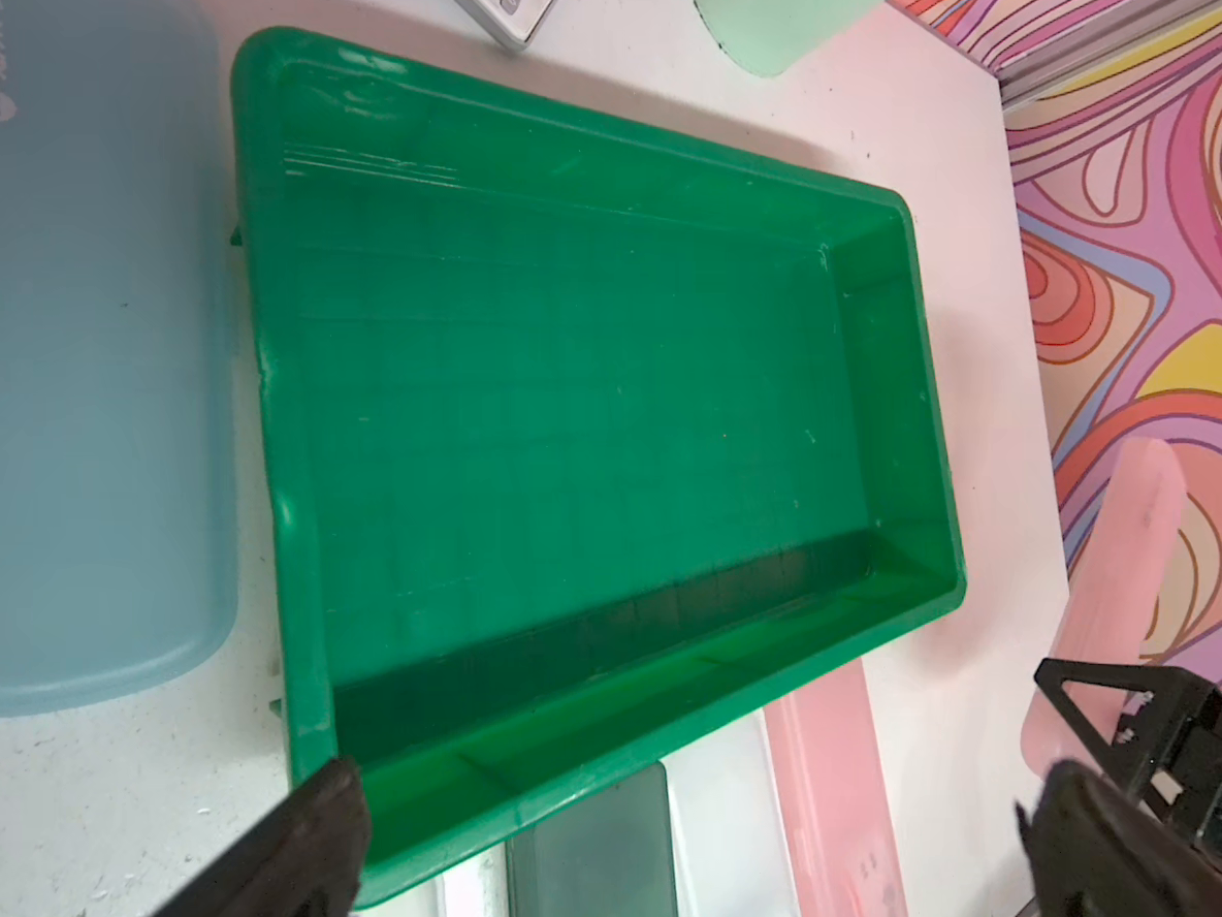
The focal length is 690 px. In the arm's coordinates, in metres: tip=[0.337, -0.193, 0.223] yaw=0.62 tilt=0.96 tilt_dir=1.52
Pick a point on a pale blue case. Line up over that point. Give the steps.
Pale blue case: at (64, 579)
Spot straight below the gripper: (312, 670)
Gap right in the image ≈ -0.069 m
Gap up in the image ≈ 0.029 m
Image right, in the arm's axes = (cos(yaw), sin(yaw)) = (cos(0.62), sin(0.62)) = (0.814, 0.581)
Image up, in the arm's axes = (-sin(yaw), cos(yaw)) = (-0.581, 0.814)
Move = gap right × image right + gap up × image up = -0.069 × (0.814, 0.581) + 0.029 × (-0.581, 0.814) = (-0.073, -0.016) m
Target = tip + move = (0.337, -0.193) + (-0.073, -0.016) = (0.264, -0.209) m
Distance to move = √((-0.073)² + (-0.016)²) = 0.075 m
Lined up before moving (within 0.02 m)? 0.075 ≥ 0.02, so no
